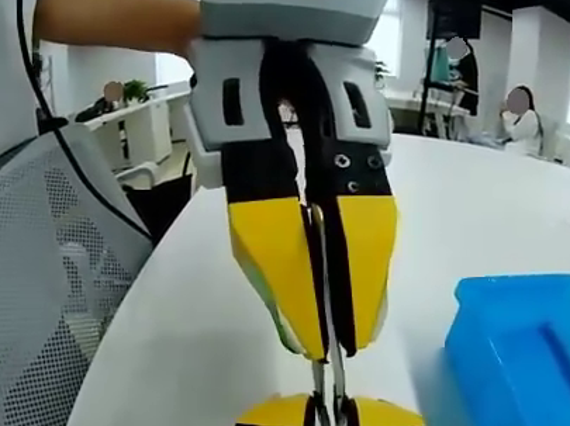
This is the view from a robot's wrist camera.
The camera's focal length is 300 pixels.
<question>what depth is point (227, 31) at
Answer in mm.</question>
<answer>110 mm</answer>
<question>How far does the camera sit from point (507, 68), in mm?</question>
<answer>3146 mm</answer>
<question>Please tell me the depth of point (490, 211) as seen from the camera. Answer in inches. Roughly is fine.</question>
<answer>13 in</answer>
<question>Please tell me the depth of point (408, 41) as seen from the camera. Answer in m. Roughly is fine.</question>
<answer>3.40 m</answer>
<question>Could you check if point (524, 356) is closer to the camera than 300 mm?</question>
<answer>yes</answer>
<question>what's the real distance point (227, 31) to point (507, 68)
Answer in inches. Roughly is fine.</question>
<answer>194 in</answer>
